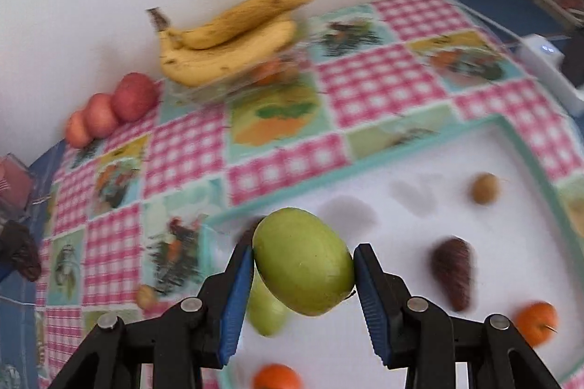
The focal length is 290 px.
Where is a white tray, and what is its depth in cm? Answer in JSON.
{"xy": [535, 184], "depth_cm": 18.1}
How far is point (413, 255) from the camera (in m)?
0.200
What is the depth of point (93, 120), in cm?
36.9
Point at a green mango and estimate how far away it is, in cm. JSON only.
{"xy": [305, 261], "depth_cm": 10.3}
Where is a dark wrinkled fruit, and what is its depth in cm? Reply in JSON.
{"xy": [453, 272], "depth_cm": 16.1}
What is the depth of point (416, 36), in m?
0.323
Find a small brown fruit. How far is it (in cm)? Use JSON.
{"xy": [146, 296], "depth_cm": 22.8}
